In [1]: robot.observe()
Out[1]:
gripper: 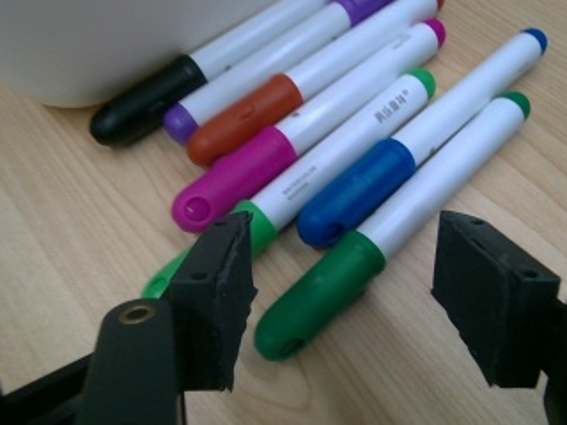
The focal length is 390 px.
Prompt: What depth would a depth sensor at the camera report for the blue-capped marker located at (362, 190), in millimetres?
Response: Around 128 millimetres

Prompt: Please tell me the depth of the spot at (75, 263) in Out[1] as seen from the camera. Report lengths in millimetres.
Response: Around 139 millimetres

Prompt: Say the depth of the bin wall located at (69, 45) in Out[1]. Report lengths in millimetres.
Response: Around 127 millimetres

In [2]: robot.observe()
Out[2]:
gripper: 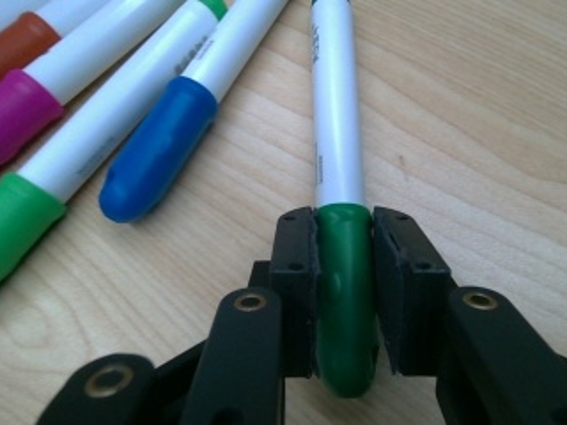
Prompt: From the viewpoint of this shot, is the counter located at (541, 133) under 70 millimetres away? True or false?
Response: False

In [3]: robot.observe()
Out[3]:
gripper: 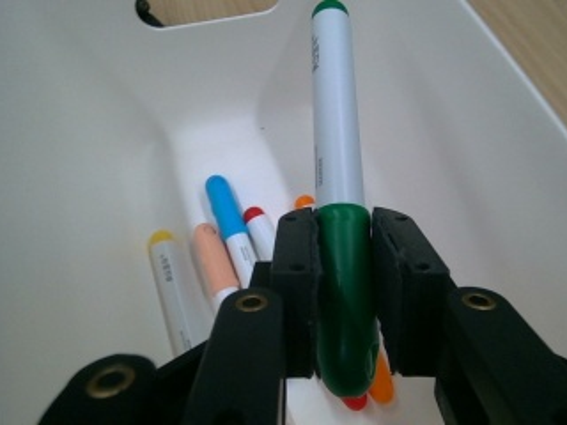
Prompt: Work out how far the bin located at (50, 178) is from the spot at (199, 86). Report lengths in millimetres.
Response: Around 134 millimetres

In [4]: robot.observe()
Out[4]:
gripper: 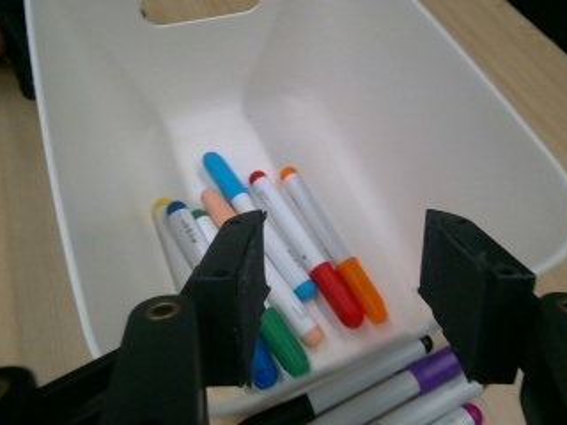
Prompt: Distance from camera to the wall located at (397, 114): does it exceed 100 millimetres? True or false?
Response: True

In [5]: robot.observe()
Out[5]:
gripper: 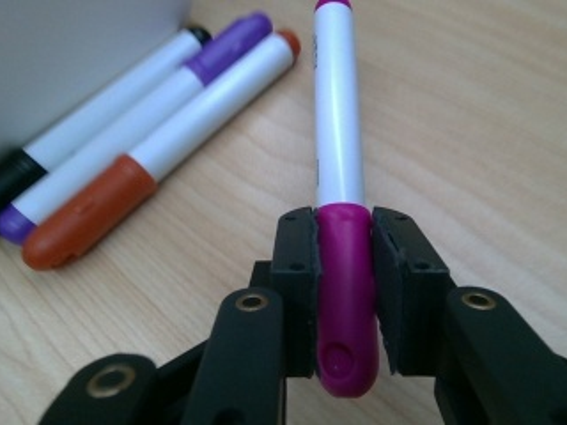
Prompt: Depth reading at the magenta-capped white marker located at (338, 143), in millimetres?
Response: Around 114 millimetres

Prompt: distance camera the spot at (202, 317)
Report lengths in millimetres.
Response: Around 129 millimetres

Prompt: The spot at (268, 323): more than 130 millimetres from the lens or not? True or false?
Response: False

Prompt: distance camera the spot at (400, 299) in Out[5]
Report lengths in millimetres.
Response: Around 71 millimetres

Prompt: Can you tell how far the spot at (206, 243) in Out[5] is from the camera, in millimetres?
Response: Around 141 millimetres

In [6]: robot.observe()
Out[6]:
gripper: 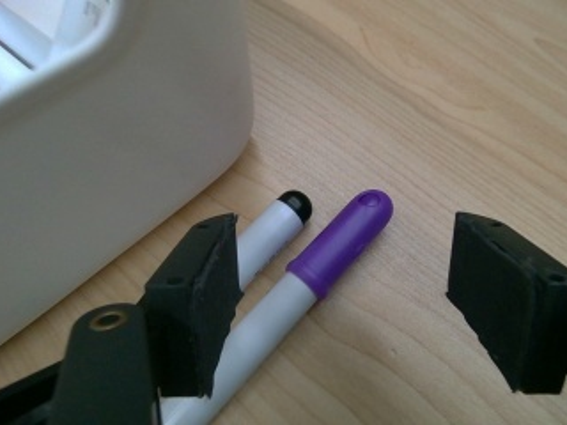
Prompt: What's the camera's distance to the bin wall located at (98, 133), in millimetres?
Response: Around 94 millimetres

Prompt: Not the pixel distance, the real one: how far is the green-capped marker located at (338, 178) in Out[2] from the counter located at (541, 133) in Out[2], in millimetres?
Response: Around 84 millimetres

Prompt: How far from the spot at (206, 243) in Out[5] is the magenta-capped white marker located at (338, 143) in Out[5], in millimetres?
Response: Around 60 millimetres

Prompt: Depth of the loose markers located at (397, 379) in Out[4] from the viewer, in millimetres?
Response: Around 230 millimetres

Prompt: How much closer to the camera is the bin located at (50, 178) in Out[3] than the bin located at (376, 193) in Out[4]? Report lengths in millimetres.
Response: 137 millimetres

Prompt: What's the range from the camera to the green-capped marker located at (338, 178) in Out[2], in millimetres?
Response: Around 94 millimetres

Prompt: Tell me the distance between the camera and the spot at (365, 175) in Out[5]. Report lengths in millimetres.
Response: Around 148 millimetres

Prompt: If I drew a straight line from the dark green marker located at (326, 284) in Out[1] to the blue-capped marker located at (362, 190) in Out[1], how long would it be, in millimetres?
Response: Around 34 millimetres

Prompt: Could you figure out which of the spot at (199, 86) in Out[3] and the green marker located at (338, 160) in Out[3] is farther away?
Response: The spot at (199, 86) in Out[3]

